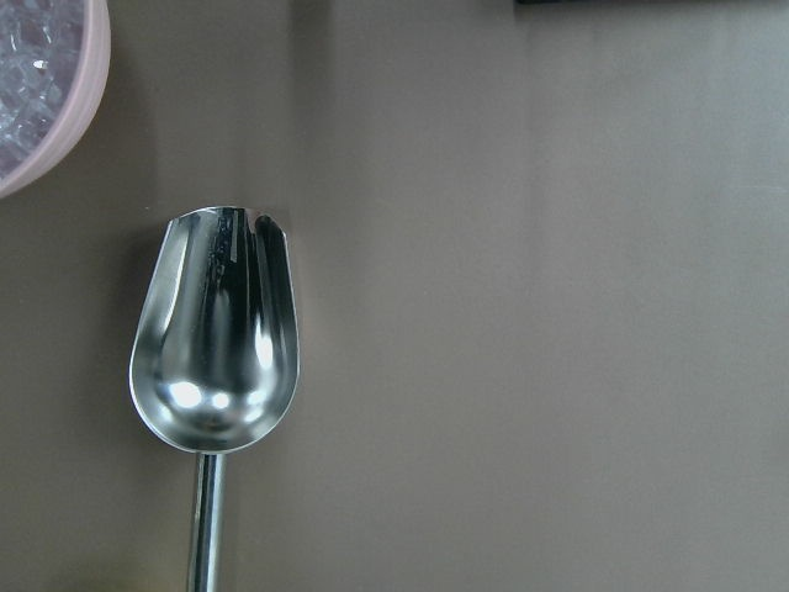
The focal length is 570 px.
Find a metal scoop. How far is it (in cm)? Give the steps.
Location: (215, 357)
Endpoints: (129, 378), (281, 416)
Size in the image = √((281 - 129)² + (416 - 378)²) = 157 px
True size ≈ 9.0 cm
Distance from the camera = focal length · true size / size in the image = 570 · 9.0 / 157 = 32.7 cm
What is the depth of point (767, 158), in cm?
39.0
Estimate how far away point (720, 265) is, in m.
0.397
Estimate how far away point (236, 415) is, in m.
0.340
